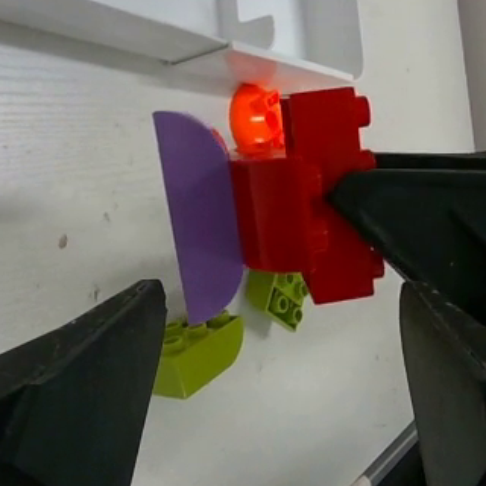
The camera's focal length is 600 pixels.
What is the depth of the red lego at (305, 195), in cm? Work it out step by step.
Real size ≈ 6.1 cm
Edge pixels: (295, 94), (316, 301)
Size in the image = √((316 − 295)² + (301 − 94)²) = 208 px
Depth = focal length × real size ÷ size in the image = 600 × 6.1 ÷ 208 = 17.6 cm
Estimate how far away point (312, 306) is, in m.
0.393
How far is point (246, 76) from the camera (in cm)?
32.9
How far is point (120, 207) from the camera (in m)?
0.269
